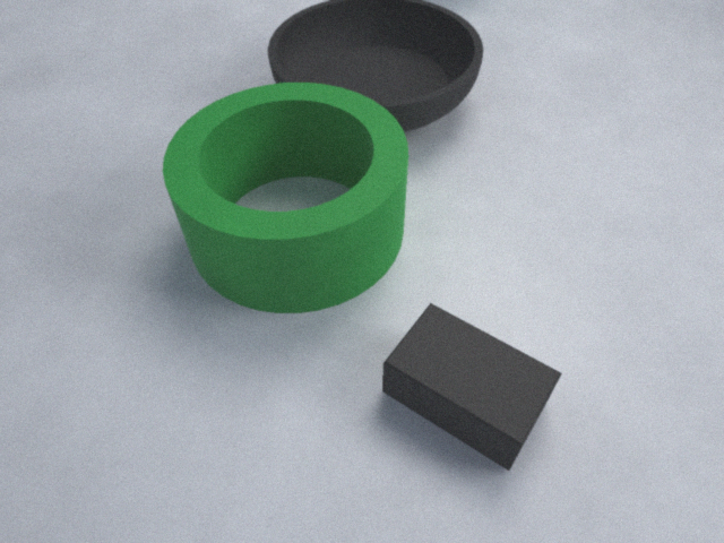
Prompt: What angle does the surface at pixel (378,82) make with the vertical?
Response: Roughly 90°.

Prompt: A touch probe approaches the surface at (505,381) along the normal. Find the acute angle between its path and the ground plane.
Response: Roughly 90°.

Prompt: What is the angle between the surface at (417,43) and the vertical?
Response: Roughly 43°.

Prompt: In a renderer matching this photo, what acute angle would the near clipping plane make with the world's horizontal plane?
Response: Roughly 40°.

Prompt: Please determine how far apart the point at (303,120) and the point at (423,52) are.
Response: Roughly 13.3 cm.

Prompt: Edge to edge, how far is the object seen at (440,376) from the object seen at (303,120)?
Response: Roughly 3.5 cm.

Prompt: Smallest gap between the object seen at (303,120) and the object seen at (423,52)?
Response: Roughly 0.6 cm.

